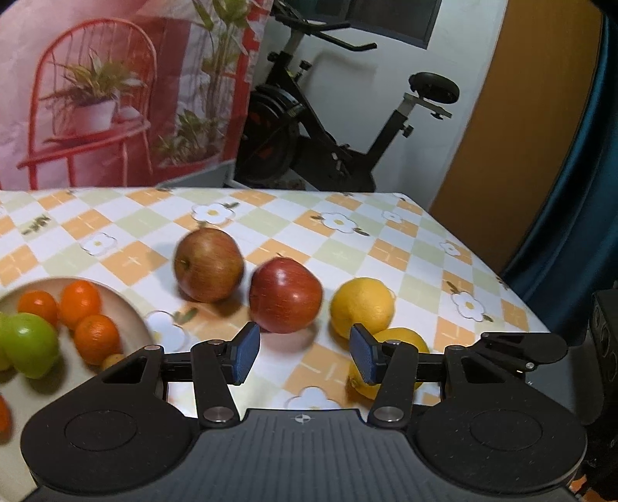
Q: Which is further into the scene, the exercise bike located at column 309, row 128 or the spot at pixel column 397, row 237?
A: The exercise bike located at column 309, row 128 is the more distant one.
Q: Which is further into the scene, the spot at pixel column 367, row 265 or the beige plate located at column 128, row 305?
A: The spot at pixel column 367, row 265 is the more distant one.
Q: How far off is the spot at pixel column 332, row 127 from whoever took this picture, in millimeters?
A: Maybe 1365 mm.
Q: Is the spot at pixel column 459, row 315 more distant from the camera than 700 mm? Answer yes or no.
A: no
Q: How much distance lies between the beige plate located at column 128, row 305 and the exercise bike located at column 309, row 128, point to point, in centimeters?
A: Roughly 115.5 cm.
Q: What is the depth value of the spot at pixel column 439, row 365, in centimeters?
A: The camera is 9.0 cm from the spot at pixel column 439, row 365.
